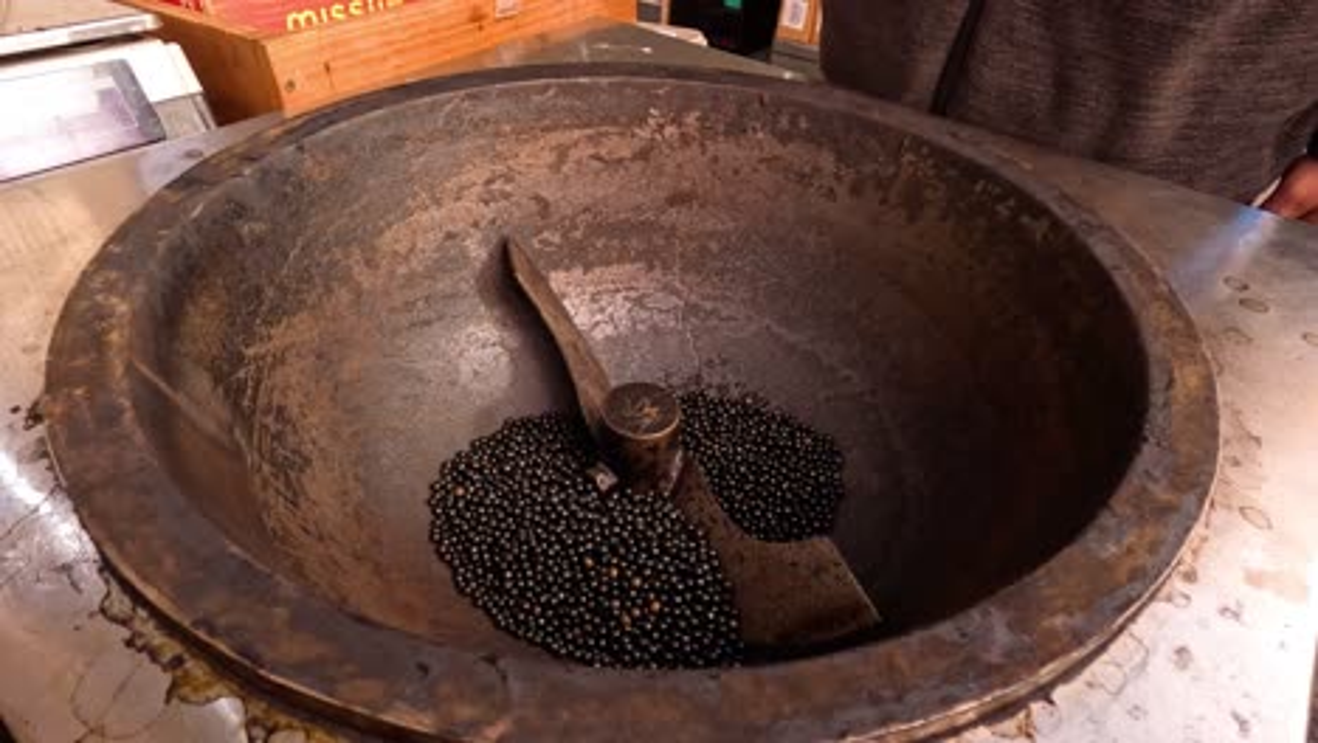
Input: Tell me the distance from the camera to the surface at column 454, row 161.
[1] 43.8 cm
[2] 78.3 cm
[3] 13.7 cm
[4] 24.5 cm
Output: 2
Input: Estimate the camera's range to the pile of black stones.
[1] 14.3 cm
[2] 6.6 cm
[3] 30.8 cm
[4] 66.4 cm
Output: 4
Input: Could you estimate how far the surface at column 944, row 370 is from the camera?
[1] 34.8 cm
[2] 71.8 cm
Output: 2
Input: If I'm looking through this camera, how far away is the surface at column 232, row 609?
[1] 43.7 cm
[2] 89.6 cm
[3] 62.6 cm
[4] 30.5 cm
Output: 1
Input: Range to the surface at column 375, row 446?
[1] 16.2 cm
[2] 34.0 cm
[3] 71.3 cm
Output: 3
